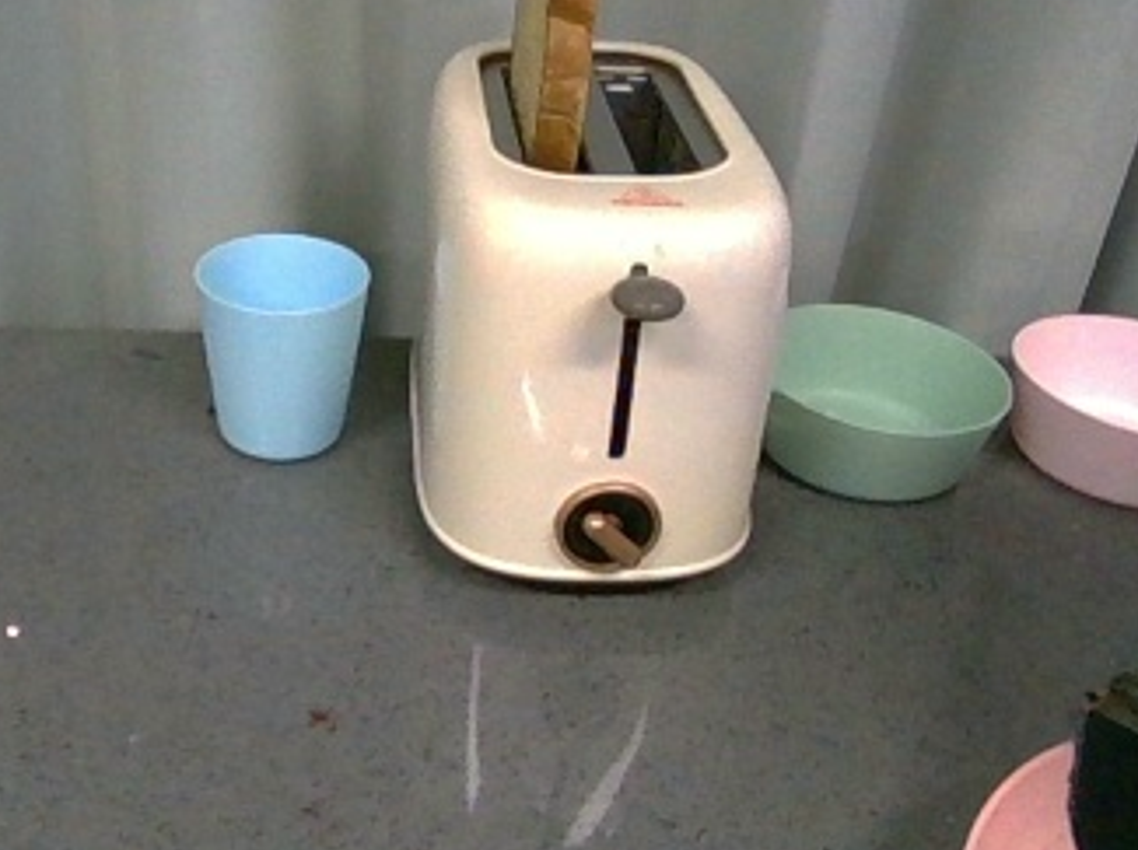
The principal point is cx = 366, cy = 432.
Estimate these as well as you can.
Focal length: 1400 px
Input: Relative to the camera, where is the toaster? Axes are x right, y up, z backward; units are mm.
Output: [81, 31, -489]
